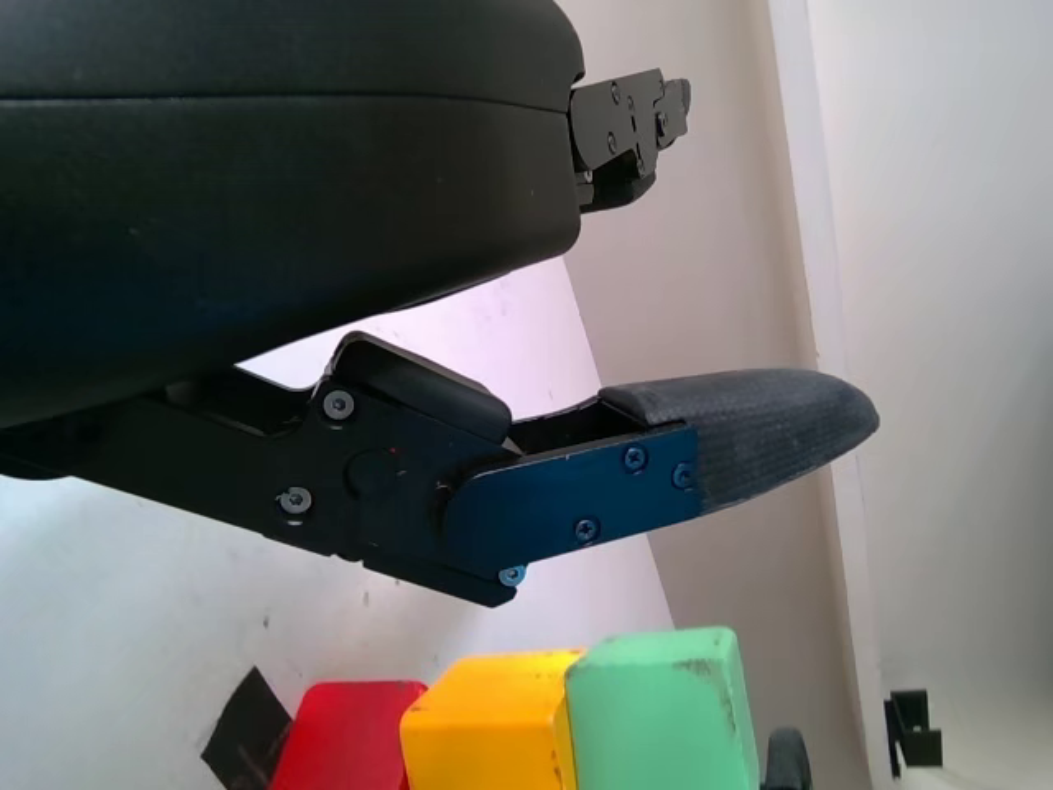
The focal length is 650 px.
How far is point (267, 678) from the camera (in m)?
0.203
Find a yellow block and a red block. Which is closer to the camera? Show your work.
Yellow block: pixel (487, 728), depth ≈ 17.5 cm
Red block: pixel (341, 748), depth ≈ 19.6 cm
Compare the depths: 17.5 < 19.6
Closer to the camera: yellow block
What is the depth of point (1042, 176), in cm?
52.4
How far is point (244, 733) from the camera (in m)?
0.191
